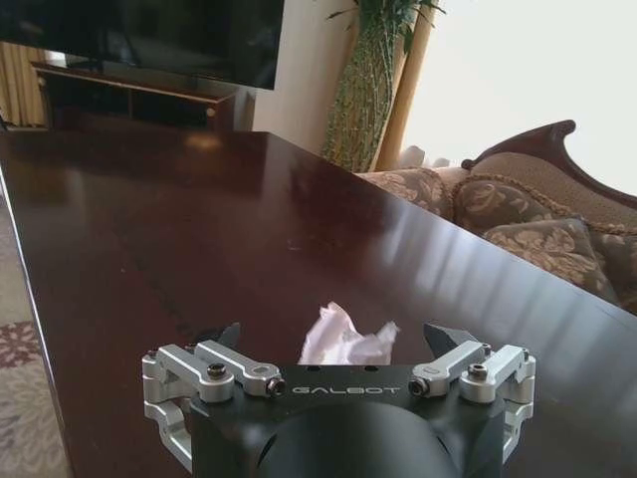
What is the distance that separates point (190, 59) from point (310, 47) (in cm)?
81.7

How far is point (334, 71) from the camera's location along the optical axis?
2.782 meters

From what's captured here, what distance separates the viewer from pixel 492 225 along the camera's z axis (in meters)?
1.389

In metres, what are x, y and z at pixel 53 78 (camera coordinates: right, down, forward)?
(-1.467, -0.918, 2.167)

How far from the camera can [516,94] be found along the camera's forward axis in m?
2.076

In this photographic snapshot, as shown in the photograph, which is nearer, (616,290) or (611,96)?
(616,290)

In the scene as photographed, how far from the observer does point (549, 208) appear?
133.3 centimetres

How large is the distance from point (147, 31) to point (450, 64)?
69.16 inches

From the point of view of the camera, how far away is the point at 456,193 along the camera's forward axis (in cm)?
151.1

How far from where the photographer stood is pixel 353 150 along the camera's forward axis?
2171 millimetres

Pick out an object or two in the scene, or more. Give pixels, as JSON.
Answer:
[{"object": "paper scrap", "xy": [342, 341]}]

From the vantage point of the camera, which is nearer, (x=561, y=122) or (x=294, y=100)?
(x=561, y=122)

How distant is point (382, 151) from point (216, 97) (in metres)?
1.154

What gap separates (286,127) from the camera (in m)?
2.769

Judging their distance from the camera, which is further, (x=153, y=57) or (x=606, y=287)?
(x=153, y=57)

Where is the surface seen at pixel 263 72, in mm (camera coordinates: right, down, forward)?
(-292, -967, 2217)

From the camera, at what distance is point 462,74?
2301 mm

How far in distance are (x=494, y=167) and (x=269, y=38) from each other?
4.558 ft
